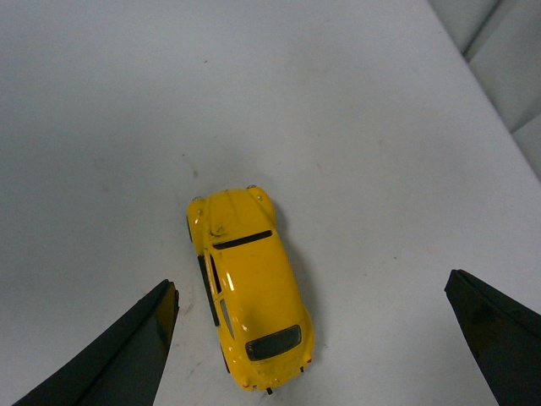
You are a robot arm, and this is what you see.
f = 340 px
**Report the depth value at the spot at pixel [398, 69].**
293mm

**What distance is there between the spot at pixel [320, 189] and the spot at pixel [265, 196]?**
58mm

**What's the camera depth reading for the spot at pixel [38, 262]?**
184mm

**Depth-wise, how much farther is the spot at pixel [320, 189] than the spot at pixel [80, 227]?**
36mm

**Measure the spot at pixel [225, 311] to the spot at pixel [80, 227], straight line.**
105mm

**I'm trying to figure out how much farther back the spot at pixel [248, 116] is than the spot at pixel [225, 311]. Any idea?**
90mm

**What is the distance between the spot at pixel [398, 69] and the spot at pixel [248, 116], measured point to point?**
147mm

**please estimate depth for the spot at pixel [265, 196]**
186mm

